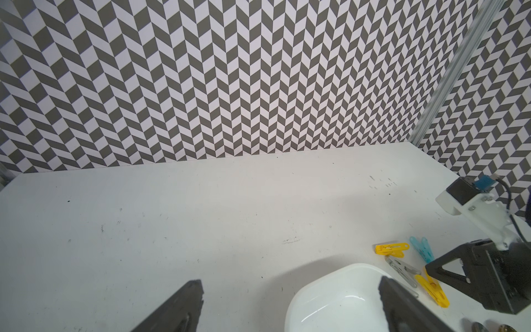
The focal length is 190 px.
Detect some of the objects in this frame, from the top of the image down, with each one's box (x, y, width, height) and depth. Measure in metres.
yellow clothespin: [375, 243, 34, 15], 0.353 m
gray clothespin: [385, 256, 36, 32], 0.329 m
yellow clothespin: [414, 267, 36, 41], 0.310 m

